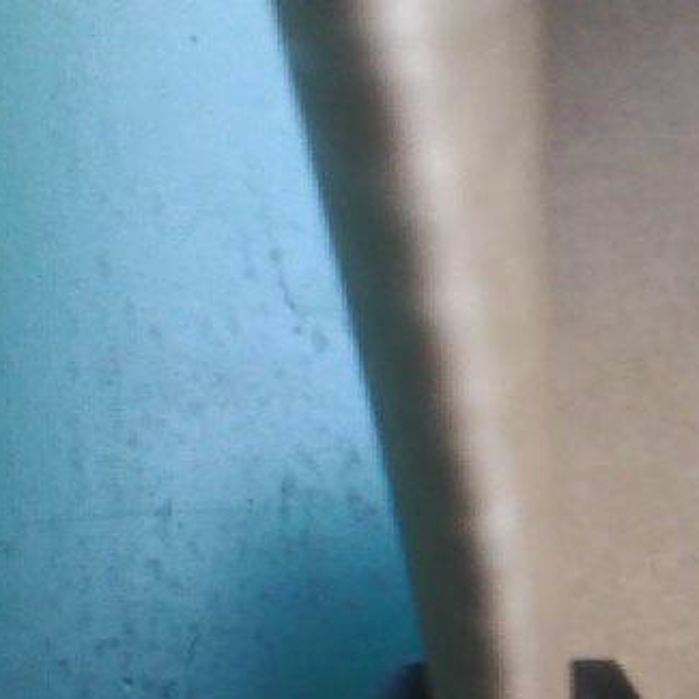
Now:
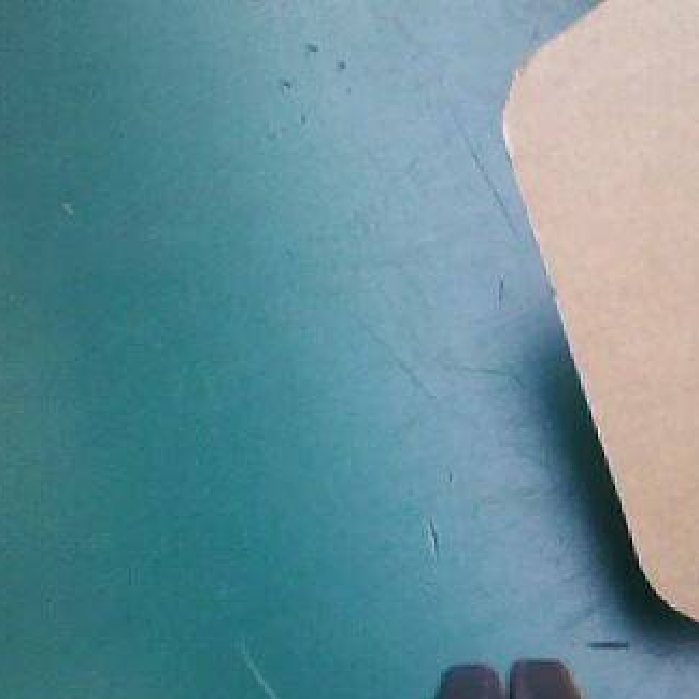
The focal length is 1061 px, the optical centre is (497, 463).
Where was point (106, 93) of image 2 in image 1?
out of view
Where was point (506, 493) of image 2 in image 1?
out of view
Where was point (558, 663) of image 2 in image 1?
moved
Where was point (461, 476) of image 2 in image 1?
out of view
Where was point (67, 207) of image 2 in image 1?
out of view
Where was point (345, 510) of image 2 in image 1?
out of view
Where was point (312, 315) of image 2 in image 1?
out of view
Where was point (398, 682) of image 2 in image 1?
out of view
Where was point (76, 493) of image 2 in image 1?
out of view
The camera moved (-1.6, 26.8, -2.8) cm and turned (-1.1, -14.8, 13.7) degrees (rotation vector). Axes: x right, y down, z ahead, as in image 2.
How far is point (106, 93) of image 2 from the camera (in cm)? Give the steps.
In image 1: out of view, so can't triangulate
Depth by eye: about 30.3 cm
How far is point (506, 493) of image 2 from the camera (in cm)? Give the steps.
In image 1: out of view, so can't triangulate
Depth by eye: about 27.0 cm
